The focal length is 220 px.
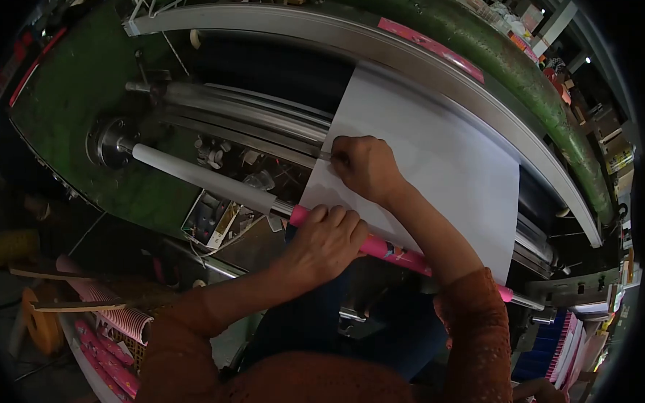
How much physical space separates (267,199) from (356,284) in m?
0.722

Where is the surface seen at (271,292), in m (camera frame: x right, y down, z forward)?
(-0.064, 0.115, 0.259)

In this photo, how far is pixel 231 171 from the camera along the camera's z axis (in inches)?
37.33

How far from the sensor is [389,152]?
28.2 centimetres

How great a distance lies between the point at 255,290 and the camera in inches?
10.55

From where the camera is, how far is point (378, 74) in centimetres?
37.5

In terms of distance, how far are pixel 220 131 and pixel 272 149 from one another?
0.106 metres

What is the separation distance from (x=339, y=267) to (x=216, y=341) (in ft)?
3.736

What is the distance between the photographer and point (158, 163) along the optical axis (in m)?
0.292

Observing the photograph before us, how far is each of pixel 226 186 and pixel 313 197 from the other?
129mm

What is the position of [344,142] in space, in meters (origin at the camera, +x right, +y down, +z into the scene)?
(0.030, -0.079, 0.291)

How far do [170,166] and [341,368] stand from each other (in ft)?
1.304

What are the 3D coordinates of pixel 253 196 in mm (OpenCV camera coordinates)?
(-94, -7, 293)

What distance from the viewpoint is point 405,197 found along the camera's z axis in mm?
254

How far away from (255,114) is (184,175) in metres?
0.163

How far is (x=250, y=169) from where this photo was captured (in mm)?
970

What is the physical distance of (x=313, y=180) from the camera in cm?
34.0

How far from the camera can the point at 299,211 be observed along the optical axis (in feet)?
0.956
